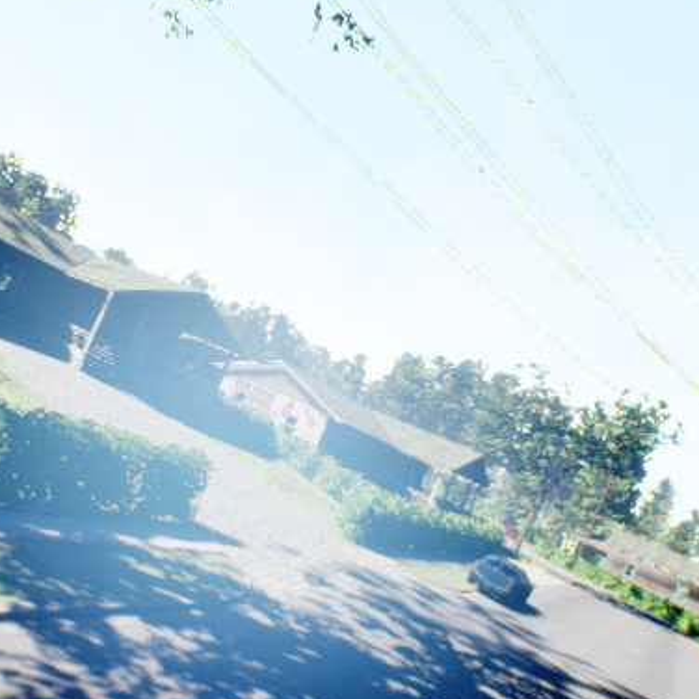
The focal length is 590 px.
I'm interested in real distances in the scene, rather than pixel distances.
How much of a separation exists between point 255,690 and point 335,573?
9.06 metres

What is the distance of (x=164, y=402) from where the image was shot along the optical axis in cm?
3162

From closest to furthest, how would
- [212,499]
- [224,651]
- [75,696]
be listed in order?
[75,696] → [224,651] → [212,499]

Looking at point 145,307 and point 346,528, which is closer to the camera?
point 346,528

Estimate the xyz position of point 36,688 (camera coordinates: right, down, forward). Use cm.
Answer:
(-344, 373, 599)

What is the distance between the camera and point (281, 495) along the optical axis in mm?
25204

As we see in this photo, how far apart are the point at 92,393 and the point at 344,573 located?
45.1 ft

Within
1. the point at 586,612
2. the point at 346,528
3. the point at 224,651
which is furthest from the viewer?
the point at 586,612

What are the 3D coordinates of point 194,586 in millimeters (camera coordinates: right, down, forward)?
(-2984, 4520, 10841)

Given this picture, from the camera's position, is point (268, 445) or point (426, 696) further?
point (268, 445)

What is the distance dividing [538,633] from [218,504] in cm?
1342

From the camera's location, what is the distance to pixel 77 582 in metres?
8.63

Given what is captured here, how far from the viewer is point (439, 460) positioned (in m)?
46.3

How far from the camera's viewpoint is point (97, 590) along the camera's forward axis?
8732 millimetres

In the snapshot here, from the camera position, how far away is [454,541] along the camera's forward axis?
3345cm

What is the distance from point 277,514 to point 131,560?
11.3 metres

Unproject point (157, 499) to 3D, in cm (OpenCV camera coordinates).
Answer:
(-468, 364, 1371)

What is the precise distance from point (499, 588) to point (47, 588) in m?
21.3

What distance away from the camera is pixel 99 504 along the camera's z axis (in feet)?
40.7

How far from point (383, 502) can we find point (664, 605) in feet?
159

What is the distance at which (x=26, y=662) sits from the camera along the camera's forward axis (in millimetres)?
6342

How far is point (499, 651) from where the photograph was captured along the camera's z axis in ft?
57.3

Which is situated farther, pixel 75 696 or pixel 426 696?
pixel 426 696
